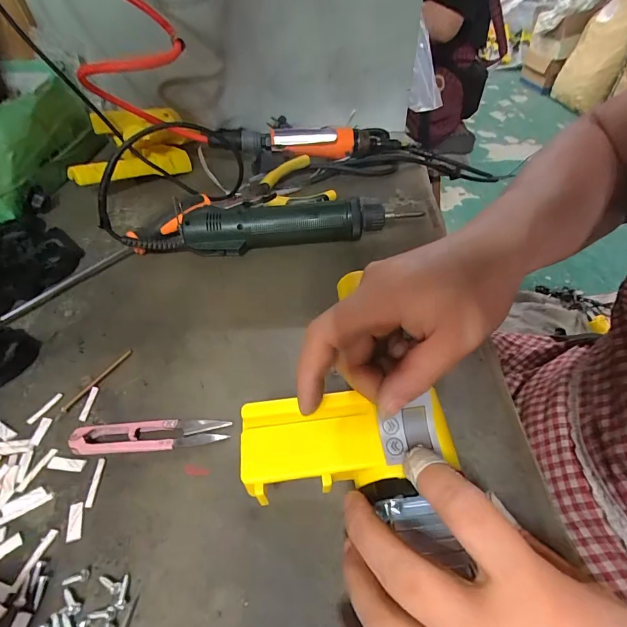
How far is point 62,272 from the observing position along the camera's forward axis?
38.9 cm

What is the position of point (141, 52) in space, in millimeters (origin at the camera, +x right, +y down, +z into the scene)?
(-252, -384, 540)

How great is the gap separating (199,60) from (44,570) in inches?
25.57

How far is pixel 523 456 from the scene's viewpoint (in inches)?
9.14

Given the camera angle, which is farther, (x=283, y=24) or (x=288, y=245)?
(x=283, y=24)

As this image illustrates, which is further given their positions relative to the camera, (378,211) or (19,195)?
(19,195)

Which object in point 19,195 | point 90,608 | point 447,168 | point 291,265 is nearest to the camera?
point 90,608

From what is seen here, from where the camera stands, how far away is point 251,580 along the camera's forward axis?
0.19 metres

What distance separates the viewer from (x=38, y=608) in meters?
0.19

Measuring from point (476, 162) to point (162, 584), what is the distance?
2.29m

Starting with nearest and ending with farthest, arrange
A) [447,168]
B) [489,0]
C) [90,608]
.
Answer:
1. [90,608]
2. [447,168]
3. [489,0]

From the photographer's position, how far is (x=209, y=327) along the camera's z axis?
1.058 ft

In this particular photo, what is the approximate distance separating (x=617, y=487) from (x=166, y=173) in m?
0.56

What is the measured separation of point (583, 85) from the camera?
83.18 inches

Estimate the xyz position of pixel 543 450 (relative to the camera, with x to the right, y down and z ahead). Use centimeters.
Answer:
(18.7, 11.1, 30.0)

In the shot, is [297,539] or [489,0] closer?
[297,539]

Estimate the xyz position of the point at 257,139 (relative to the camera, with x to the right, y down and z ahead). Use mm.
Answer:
(-77, -241, 508)

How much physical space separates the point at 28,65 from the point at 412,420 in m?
0.69

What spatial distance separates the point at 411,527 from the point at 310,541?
0.06 m

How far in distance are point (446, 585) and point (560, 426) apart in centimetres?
22.0

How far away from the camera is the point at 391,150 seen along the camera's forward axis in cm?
52.5

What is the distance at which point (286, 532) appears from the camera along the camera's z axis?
0.21 m

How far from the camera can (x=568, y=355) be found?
1.174ft
